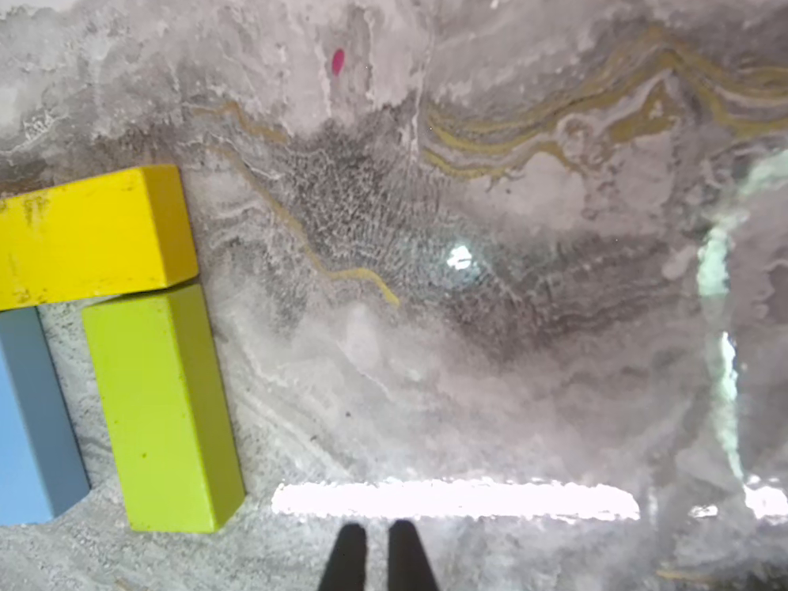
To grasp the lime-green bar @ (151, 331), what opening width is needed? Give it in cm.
approximately 3.2 centimeters
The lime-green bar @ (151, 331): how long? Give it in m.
approximately 0.060 meters
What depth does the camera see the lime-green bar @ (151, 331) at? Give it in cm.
approximately 13.5 centimeters
